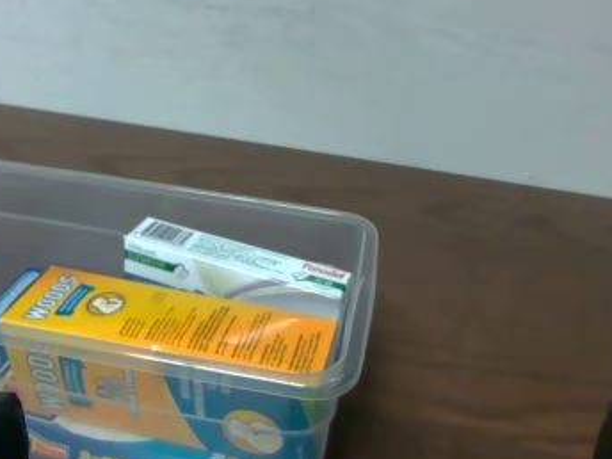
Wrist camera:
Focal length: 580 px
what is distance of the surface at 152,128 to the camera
653 millimeters
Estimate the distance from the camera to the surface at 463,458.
297 millimeters
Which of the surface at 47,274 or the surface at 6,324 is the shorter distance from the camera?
the surface at 6,324
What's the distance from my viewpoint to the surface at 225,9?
571 millimeters
